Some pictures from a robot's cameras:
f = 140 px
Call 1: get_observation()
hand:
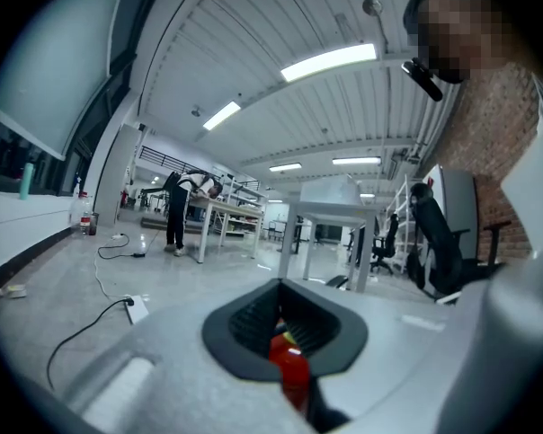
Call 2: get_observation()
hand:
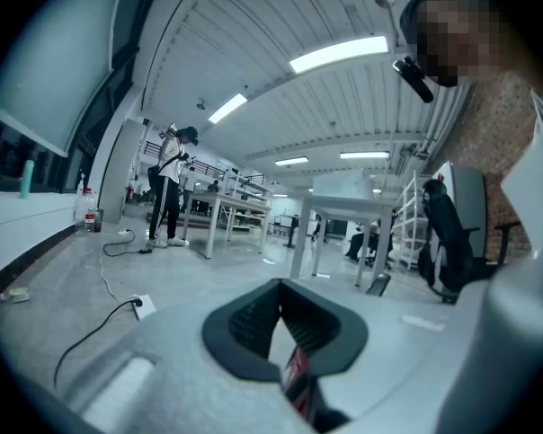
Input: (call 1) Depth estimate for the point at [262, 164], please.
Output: 4.38 metres
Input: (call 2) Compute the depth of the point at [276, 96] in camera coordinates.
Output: 1.97 metres
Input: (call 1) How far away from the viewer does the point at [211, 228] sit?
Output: 4.12 metres
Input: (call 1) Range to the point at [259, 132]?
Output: 2.98 metres
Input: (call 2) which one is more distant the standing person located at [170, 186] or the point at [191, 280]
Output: the standing person located at [170, 186]
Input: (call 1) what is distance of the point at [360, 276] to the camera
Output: 0.64 metres
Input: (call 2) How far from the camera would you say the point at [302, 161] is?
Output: 3.60 metres
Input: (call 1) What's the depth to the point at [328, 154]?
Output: 3.35 metres
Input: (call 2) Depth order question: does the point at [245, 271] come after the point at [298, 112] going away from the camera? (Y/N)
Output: N
